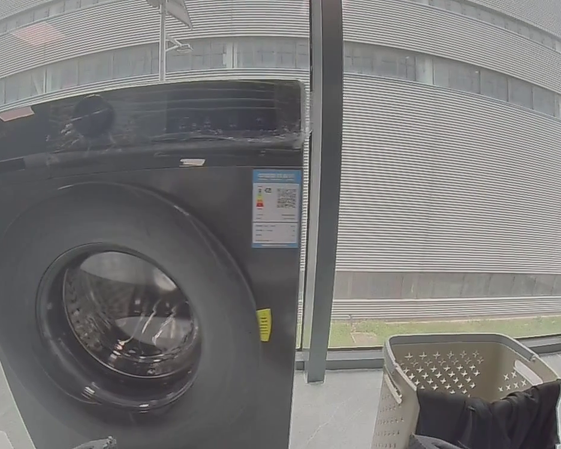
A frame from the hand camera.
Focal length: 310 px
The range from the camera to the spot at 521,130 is 114 cm.
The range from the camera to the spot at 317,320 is 101 cm.
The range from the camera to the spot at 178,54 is 101 cm.
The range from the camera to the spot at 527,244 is 121 cm.
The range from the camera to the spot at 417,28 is 103 cm.
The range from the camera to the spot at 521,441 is 44 cm.
